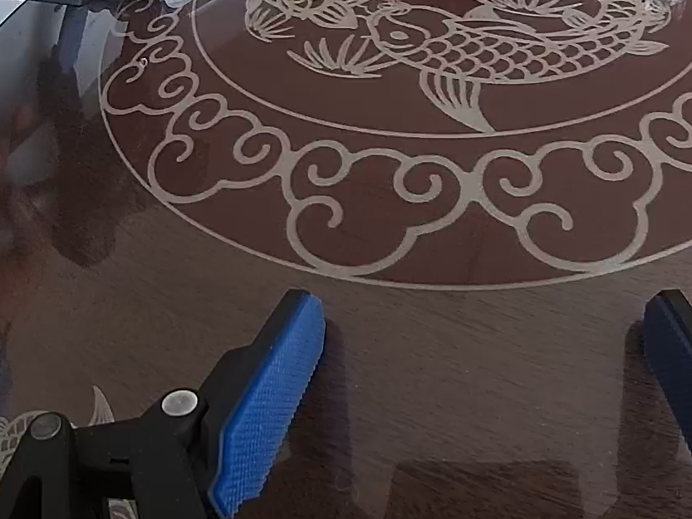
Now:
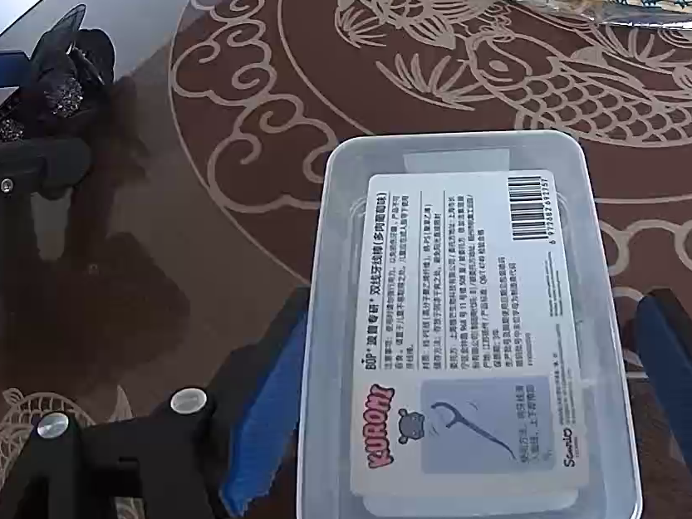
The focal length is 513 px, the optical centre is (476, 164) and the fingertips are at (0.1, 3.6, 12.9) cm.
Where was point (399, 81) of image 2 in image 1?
[310, 64]
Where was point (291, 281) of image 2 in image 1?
[239, 256]
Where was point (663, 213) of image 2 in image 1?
[568, 135]
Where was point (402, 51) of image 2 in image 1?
[309, 37]
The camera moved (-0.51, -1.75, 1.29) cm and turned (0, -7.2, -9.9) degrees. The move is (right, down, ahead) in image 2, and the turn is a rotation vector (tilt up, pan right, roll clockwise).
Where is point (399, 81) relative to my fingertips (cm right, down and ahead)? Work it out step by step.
Match in image 1: (310, 64)
Lens distortion: too large to triangulate
Estimated depth ≈ 18.3 cm
Right of the camera = (x - centre x) × depth / focal length = (399 - 476) × 18.3 / 513 = -2.7 cm
Down from the camera = (y - centre y) × depth / focal length = (81 - 164) × 18.3 / 513 = -3.0 cm
From the fingertips = (right, down, depth) - fingertips = (-2.7, -3.0, 18.3) - (0.1, 3.6, 12.9) = (-2.8, -6.6, 5.4) cm
Between the fingers? no
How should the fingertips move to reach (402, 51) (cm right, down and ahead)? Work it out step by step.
Match in image 1: (309, 37)
Lens distortion: too large to triangulate
Estimated depth ≈ 19.4 cm
Right of the camera ≈ -2.9 cm
Down from the camera ≈ -4.4 cm
From the fingertips = (right, down, depth) - fingertips = (-2.9, -4.4, 19.4) - (0.1, 3.6, 12.9) = (-3.0, -8.0, 6.5) cm
Between the fingers? no
